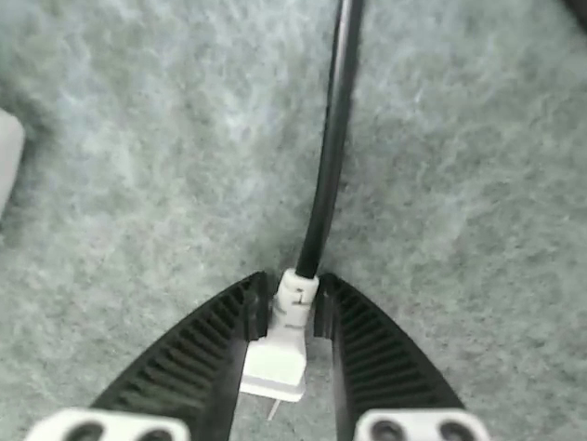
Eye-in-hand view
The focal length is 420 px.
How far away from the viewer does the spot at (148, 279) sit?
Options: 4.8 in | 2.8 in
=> 4.8 in
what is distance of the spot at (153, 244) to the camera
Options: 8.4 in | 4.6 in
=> 4.6 in
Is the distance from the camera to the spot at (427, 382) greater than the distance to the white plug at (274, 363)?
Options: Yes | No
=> No
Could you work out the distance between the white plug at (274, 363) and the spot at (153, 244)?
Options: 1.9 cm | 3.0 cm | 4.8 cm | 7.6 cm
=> 4.8 cm
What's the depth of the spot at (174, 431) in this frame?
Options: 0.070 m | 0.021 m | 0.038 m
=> 0.070 m
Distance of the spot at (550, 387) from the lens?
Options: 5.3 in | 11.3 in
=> 5.3 in
